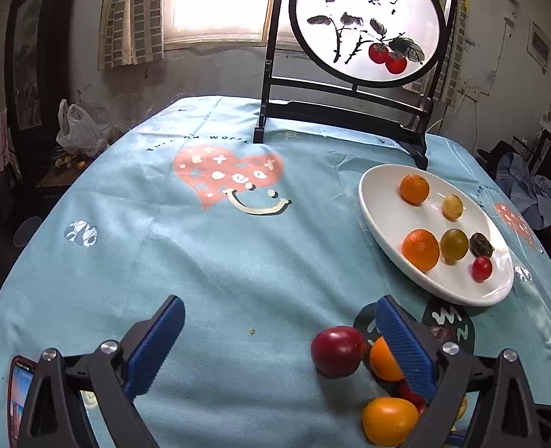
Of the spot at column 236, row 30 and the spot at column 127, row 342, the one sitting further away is the spot at column 236, row 30.
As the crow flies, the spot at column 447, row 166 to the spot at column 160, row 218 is 0.588 meters.
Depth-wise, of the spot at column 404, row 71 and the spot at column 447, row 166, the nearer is the spot at column 404, row 71.
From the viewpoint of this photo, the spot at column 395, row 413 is 0.106 meters away.
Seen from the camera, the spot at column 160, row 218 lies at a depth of 0.244 meters.
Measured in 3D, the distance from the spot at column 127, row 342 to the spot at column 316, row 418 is 0.137 meters.
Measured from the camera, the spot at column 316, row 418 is 0.128 meters away.
